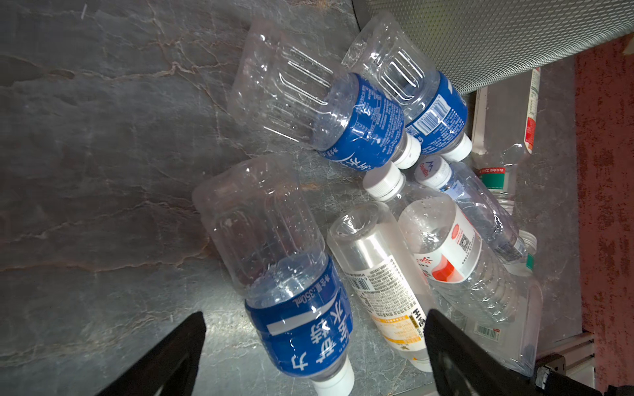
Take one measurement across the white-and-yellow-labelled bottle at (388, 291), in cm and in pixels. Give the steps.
Physical size ≈ 5.5 cm
Edge pixels: (364, 305), (422, 273)
Apparent size = √((422 - 364)² + (305 - 273)²) = 66 px
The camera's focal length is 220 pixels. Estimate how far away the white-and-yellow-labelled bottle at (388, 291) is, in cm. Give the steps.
Distance from the camera = focal length · physical size / apparent size = 220 · 5.5 / 66 = 18.3 cm
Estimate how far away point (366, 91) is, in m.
0.153
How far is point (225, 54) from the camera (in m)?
0.173
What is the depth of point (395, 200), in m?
0.194
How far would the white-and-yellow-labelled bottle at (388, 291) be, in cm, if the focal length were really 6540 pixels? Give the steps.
Distance from the camera = focal length · physical size / apparent size = 6540 · 5.5 / 66 = 545.0 cm
